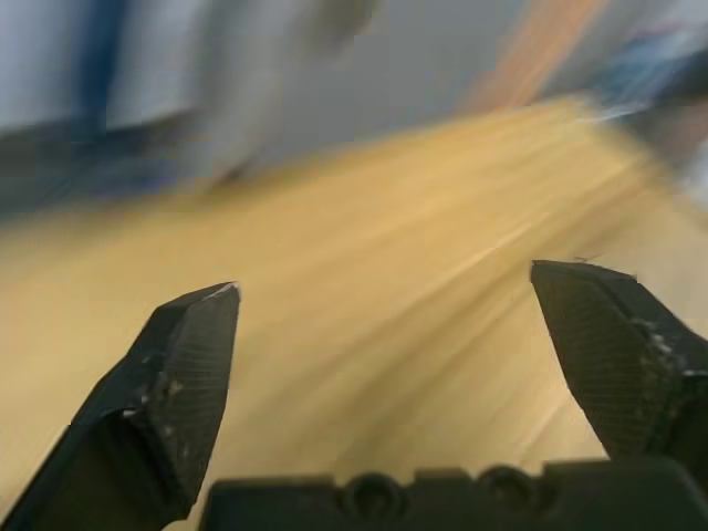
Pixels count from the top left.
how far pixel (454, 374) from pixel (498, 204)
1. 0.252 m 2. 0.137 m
2
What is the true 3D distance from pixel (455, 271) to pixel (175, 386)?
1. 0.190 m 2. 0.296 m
1
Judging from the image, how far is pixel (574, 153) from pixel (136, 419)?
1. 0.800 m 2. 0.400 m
2
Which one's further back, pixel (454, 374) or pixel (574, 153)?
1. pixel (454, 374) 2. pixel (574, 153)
2
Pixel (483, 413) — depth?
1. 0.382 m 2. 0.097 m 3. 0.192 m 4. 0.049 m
3
